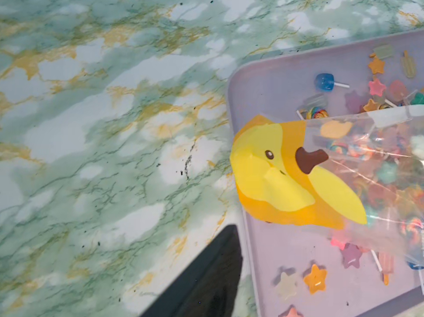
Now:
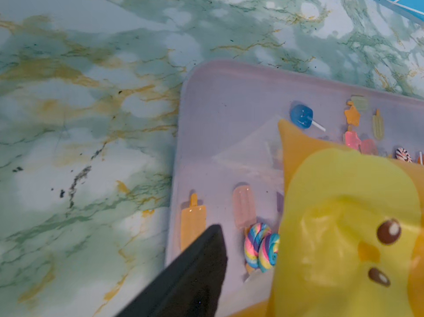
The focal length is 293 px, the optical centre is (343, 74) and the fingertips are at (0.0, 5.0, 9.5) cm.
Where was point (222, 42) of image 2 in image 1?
[249, 49]
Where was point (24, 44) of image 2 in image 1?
[141, 99]
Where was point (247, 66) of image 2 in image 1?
[268, 61]
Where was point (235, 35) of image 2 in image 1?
[259, 39]
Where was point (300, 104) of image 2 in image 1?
[320, 73]
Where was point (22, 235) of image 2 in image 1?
[170, 196]
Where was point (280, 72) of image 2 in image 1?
[297, 55]
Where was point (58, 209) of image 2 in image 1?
[182, 181]
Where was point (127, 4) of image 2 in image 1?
[183, 51]
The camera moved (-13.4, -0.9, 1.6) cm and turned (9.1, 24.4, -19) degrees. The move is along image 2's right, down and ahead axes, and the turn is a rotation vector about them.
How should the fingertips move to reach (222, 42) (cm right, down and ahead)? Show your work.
Match in image 1: (249, 49)
Lens distortion: small
Corrected for the turn = (249, 49) rotated by (-9.1, -24.4, 19) degrees = (93, 34)
Parallax in x = 93 - 222 = -129 px
Pixels from centre = 93 - 343 = -250 px
Depth = (focal length · move right - pixels from centre · move ahead) / parallax = (293 · (-13.4) - (-250) · 1.6) / (-129) = (-3926.2 - (-400)) / (-129) = -3526.2 / (-129) = 27.3 cm
Right of the camera ≈ -11.4 cm
Down from the camera ≈ -2.8 cm
From the fingertips = (right, down, depth) - fingertips = (-11.4, -2.8, 27.3) - (0.0, 5.0, 9.5) = (-11.4, -7.8, 17.8) cm
Between the fingers? no
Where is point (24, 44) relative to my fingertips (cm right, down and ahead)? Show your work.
Match in image 1: (141, 99)
Lens distortion: small
Corrected for the turn = (141, 99) rotated by (-9.1, -24.4, 19) degrees = (-151, 37)
Parallax in x = -151 - 24 = -175 px
Pixels from centre = -151 - 343 = -494 px
Depth = (focal length · move right - pixels from centre · move ahead) / parallax = (293 · (-13.4) - (-494) · 1.6) / (-175) = (-3926.2 - (-790.4)) / (-175) = -3135.8 / (-175) = 17.9 cm
Right of the camera ≈ -19.6 cm
Down from the camera ≈ -1.7 cm
From the fingertips = (right, down, depth) - fingertips = (-19.6, -1.7, 17.9) - (0.0, 5.0, 9.5) = (-19.6, -6.7, 8.4) cm
Between the fingers? no
